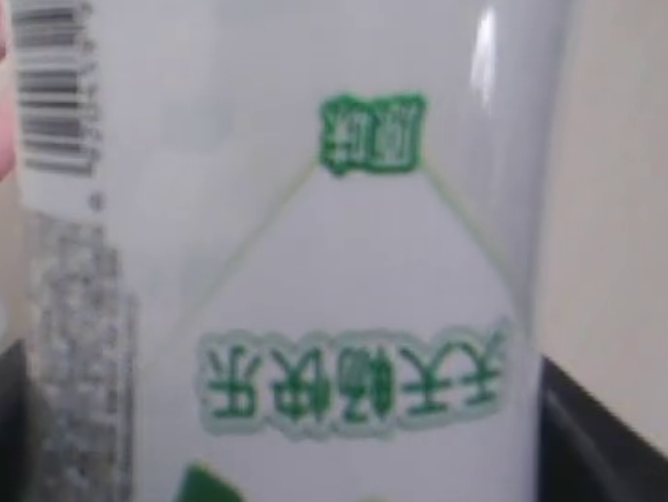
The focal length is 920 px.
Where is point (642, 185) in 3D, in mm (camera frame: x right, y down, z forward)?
(120, -26, 368)

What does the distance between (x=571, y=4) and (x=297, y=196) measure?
341 mm

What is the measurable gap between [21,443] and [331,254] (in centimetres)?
4.5

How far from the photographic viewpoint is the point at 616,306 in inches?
14.06

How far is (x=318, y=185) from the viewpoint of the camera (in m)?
0.07

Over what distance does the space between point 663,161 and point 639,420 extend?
0.10 metres

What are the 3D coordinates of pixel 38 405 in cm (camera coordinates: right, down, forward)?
(-2.9, 1.5, 9.0)

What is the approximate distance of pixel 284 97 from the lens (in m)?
0.07

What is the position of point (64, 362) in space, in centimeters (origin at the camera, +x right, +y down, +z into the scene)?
(-2.4, 1.0, 8.2)

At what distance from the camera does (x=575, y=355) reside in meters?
0.35

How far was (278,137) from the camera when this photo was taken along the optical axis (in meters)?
0.07

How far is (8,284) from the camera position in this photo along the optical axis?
35.5cm

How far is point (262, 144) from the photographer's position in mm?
72

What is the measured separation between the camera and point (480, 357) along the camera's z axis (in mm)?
81

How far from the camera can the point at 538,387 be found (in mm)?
107
